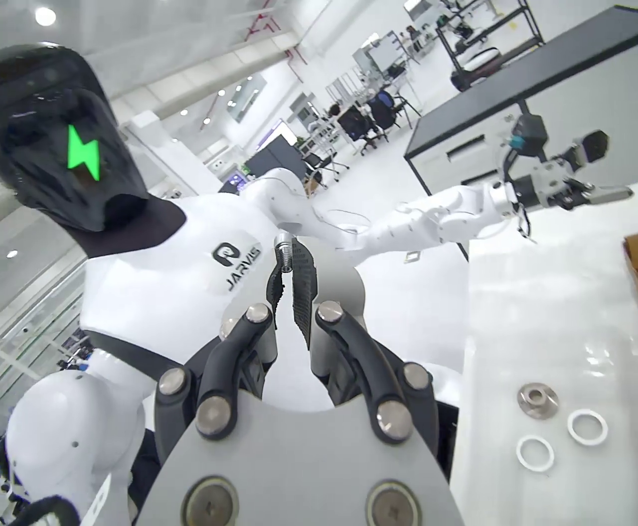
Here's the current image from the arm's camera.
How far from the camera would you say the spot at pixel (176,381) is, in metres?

Roughly 0.068 m from the viewpoint.

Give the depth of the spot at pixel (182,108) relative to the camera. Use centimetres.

Its depth is about 520.5 cm.

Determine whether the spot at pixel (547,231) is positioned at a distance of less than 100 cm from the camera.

yes

